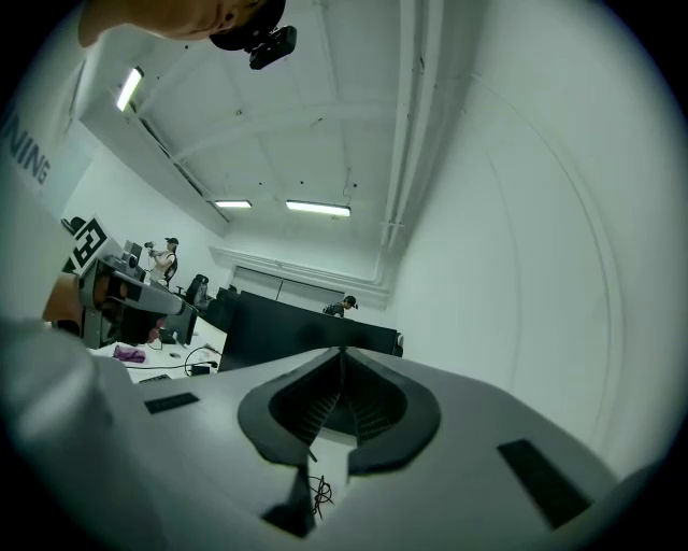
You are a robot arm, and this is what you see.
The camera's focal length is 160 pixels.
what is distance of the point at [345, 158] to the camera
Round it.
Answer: about 222 centimeters
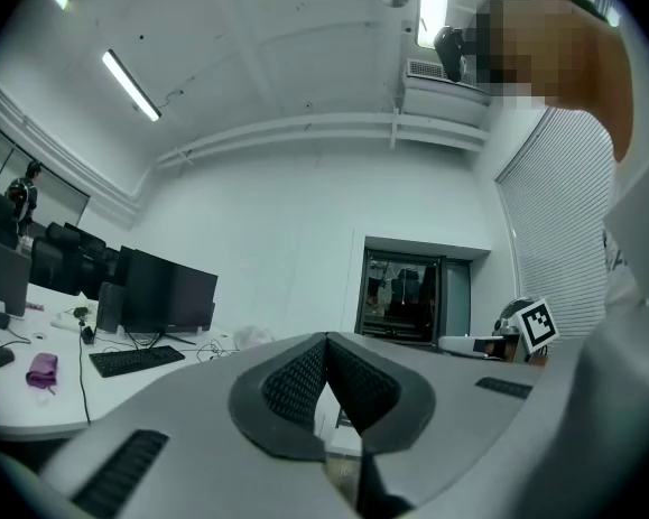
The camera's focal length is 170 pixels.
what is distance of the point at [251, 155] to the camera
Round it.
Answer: about 204 centimeters
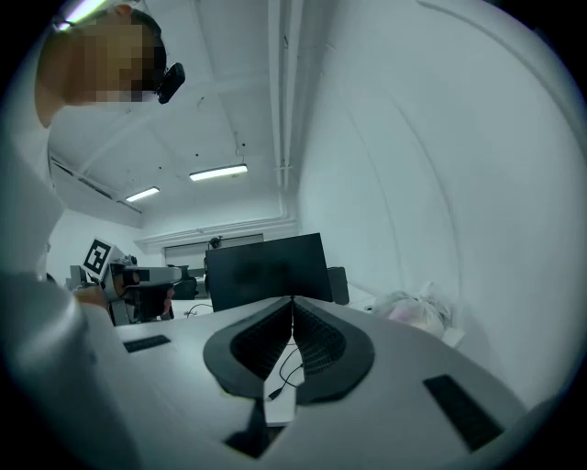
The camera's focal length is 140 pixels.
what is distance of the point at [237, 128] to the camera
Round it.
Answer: about 210 centimeters
